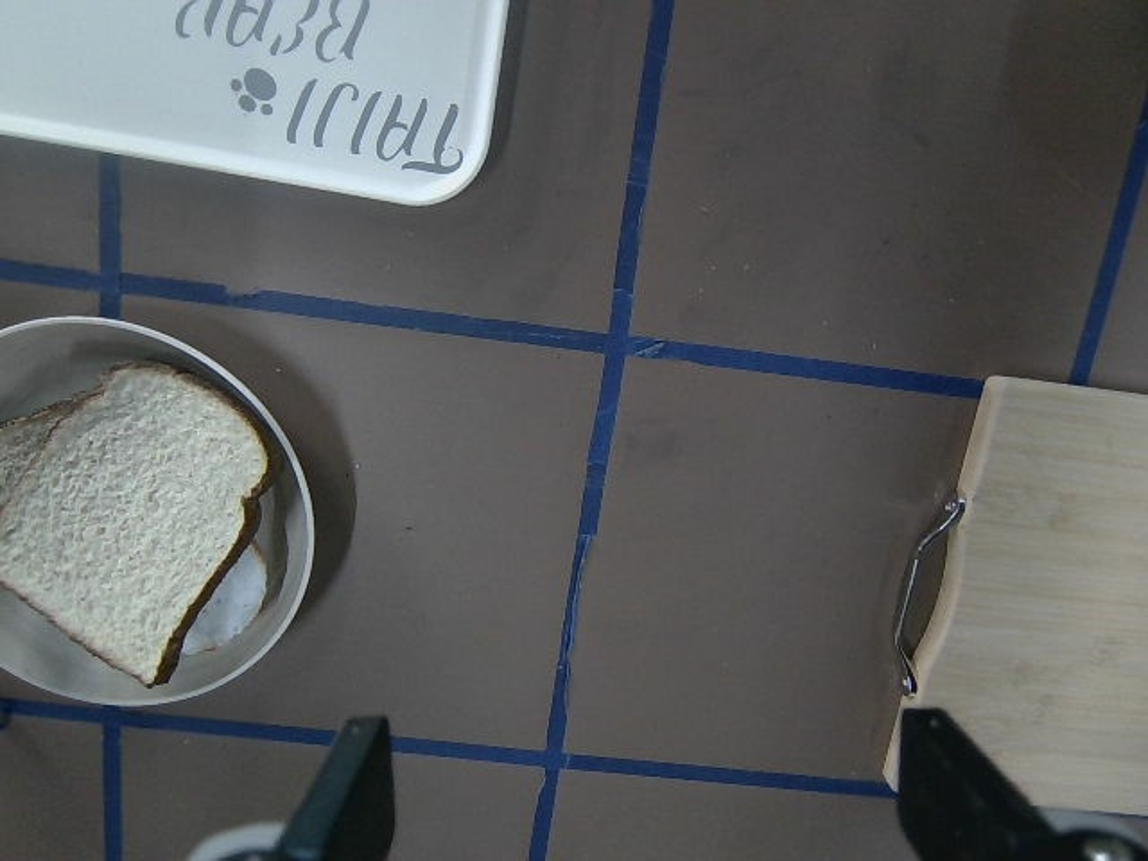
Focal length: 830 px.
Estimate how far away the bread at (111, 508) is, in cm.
39.7
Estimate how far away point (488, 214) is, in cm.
39.7
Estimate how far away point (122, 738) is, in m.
0.464
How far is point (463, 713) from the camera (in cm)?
46.3
